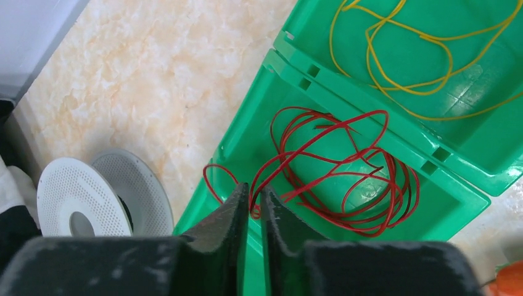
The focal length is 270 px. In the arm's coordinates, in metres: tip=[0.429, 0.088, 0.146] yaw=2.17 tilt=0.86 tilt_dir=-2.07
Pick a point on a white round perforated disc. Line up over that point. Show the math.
White round perforated disc: pixel (127, 174)
Spot straight below the gripper: (314, 157)
Offset right in the image ~ -0.273 m
Offset up in the image ~ -0.046 m
Image right, in the arm's axes = (cos(yaw), sin(yaw)) = (cos(2.17), sin(2.17)) = (-0.564, 0.826)
Image up, in the arm's axes = (-sin(yaw), cos(yaw)) = (-0.826, -0.564)
Move = offset right * image right + offset up * image up = -0.273 * (-0.564, 0.826) + (-0.046) * (-0.826, -0.564) = (0.192, -0.200) m
Target = tip + move = (0.429, 0.088) + (0.192, -0.200) = (0.621, -0.112) m
Distance to move = sqrt(0.192**2 + (-0.200)**2) = 0.277 m
Lined up already (within 0.02 m)? 0.277 >= 0.02, so no
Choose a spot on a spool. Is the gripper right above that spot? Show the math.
Spool: pixel (102, 198)
Spot straight below the gripper: (314, 157)
Offset right in the image ~ -0.235 m
Offset up in the image ~ -0.059 m
Image right, in the arm's axes = (cos(yaw), sin(yaw)) = (cos(2.17), sin(2.17)) = (-0.564, 0.826)
Image up, in the arm's axes = (-sin(yaw), cos(yaw)) = (-0.826, -0.564)
Move = offset right * image right + offset up * image up = -0.235 * (-0.564, 0.826) + (-0.059) * (-0.826, -0.564) = (0.181, -0.161) m
Target = tip + move = (0.429, 0.088) + (0.181, -0.161) = (0.610, -0.073) m
Distance to move = sqrt(0.181**2 + (-0.161)**2) = 0.242 m
Lined up (within 0.02 m)? 0.242 >= 0.02, so no
